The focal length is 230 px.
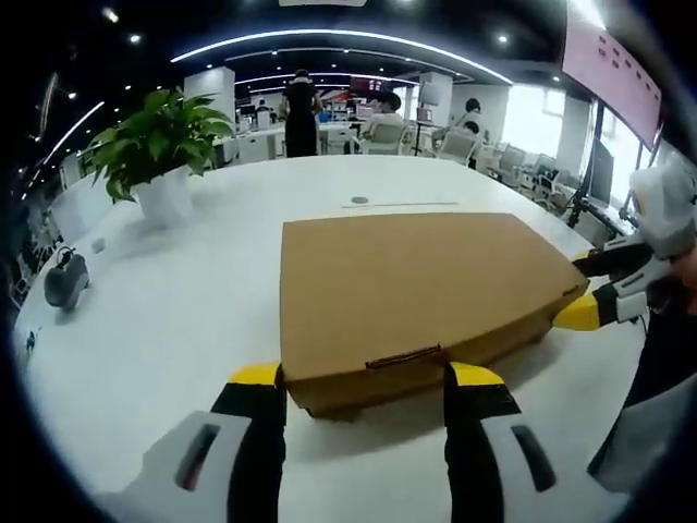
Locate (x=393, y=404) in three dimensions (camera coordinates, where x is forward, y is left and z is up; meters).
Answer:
(0.161, -0.026, -0.114)

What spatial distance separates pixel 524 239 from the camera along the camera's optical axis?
0.203 meters

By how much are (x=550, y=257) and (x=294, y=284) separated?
0.803ft

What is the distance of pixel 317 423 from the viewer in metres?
0.146

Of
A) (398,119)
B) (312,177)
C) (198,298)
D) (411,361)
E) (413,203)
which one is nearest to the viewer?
(411,361)

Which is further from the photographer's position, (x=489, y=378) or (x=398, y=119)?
(x=398, y=119)

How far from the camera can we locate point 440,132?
2.398m

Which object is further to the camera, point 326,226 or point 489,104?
point 489,104

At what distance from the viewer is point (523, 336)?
0.145 meters

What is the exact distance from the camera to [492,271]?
15.9 cm

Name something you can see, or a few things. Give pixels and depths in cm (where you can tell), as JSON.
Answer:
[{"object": "flat brown cardboard shoe box", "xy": [414, 283], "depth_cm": 14.6}, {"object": "grey computer mouse", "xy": [65, 281]}, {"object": "potted green plant", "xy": [158, 147]}, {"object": "table", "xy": [163, 328]}]

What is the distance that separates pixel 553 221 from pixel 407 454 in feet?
2.557

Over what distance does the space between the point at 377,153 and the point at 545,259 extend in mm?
2470

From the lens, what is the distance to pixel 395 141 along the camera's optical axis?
2.267 metres

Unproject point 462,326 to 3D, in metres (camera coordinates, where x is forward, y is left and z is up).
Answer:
(0.118, -0.057, -0.035)

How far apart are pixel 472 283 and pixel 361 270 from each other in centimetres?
7.8

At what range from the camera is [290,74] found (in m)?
4.460

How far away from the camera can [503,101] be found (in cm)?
361.6
